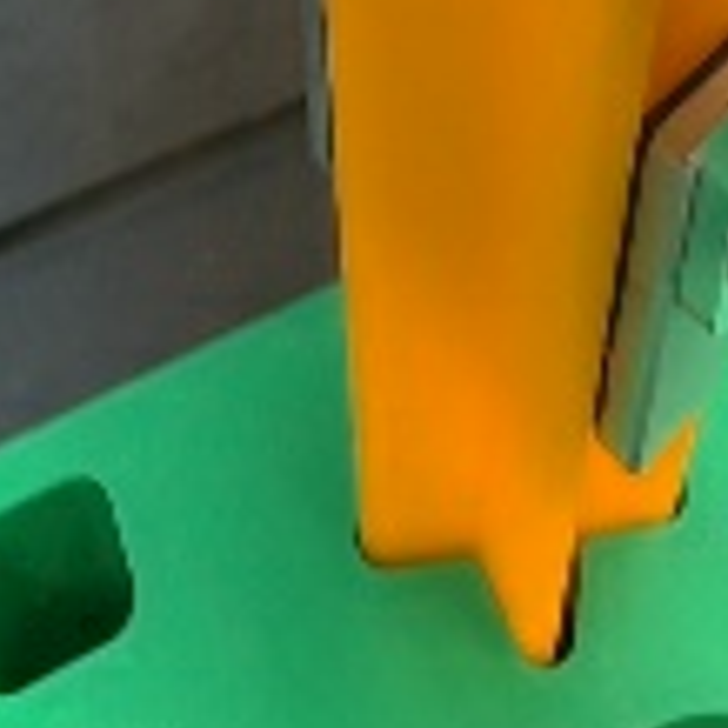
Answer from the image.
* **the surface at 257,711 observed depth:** 0.163 meters
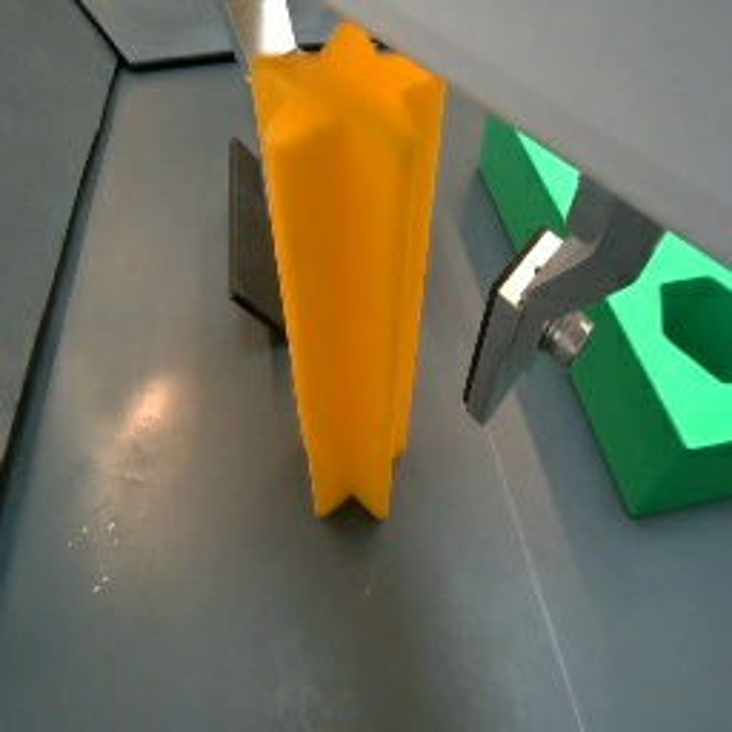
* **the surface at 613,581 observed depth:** 0.201 meters
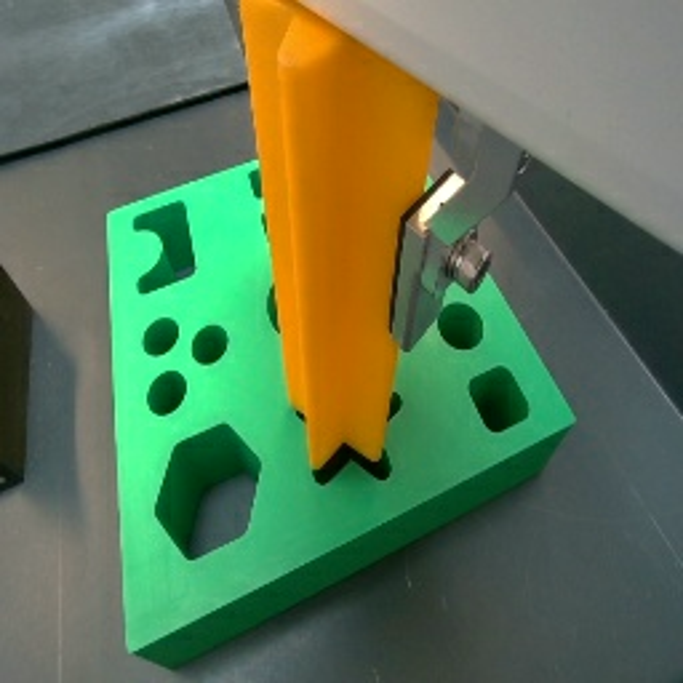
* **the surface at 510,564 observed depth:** 0.232 meters
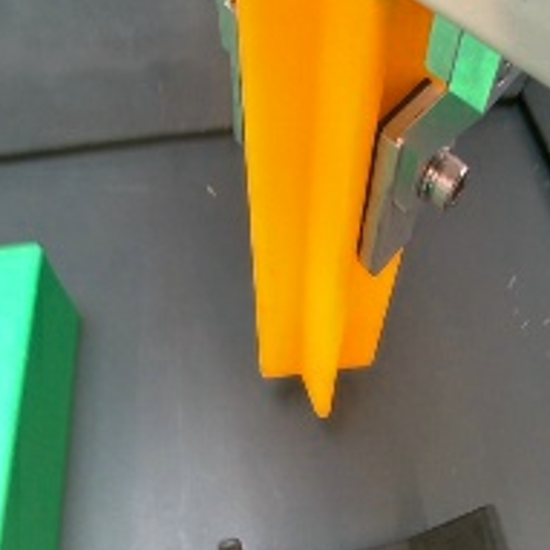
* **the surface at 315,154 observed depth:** 0.125 meters
